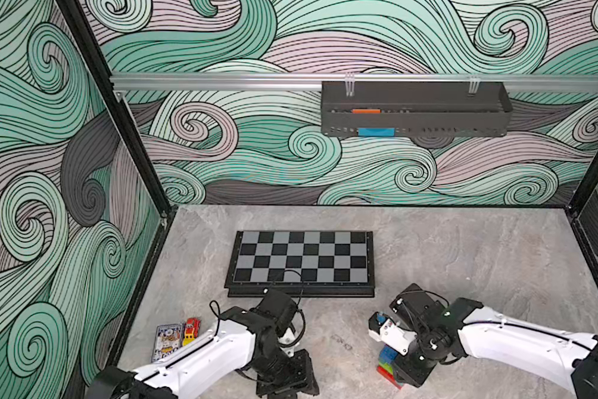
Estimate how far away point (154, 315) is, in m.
1.015
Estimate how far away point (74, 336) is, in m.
0.875
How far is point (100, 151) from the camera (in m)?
0.976
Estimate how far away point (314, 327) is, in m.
0.992
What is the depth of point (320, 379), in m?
0.912
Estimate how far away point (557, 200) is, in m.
1.271
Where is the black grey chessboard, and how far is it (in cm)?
(318, 263), 106.1 cm
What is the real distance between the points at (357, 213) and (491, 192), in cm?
39.4
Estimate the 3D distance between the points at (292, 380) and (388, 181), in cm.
65.3
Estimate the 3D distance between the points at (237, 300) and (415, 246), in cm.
47.6
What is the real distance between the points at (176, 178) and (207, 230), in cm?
17.6
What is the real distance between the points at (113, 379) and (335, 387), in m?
0.519
